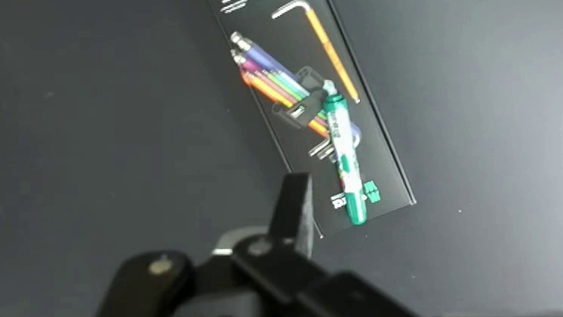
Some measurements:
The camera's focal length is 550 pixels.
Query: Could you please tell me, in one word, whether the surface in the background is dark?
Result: Yes
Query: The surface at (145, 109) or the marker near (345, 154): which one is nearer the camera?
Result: the marker near (345, 154)
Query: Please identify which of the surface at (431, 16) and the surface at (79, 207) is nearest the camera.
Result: the surface at (431, 16)
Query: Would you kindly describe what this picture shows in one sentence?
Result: A green and white marker lies across a flat black package showing colorful hex keys, on a dark surface, with part of a black gripper blurred at the bottom.
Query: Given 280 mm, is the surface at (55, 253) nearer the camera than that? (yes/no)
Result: no
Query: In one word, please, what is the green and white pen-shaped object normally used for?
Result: Writing
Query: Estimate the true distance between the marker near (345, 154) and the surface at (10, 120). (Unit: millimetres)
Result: 327 mm
